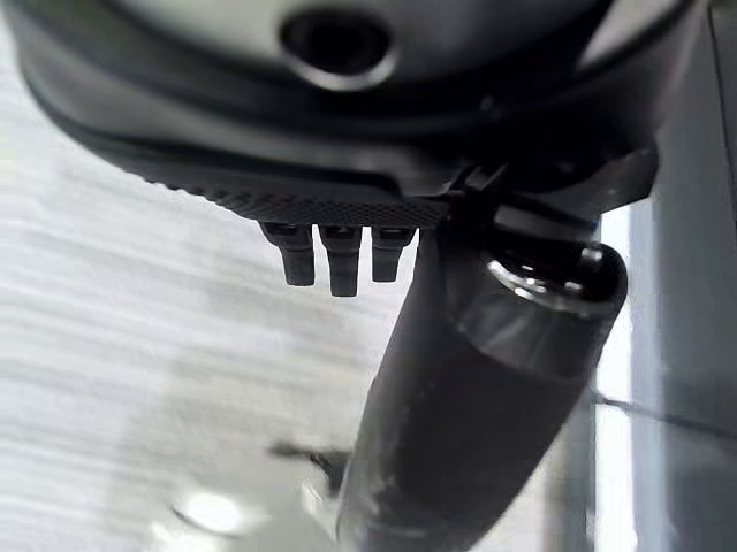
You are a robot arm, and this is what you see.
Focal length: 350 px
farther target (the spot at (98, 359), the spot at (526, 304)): the spot at (98, 359)
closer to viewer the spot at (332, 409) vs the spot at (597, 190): the spot at (597, 190)
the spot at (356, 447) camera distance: 10 centimetres
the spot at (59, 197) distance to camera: 56 centimetres
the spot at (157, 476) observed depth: 51 centimetres
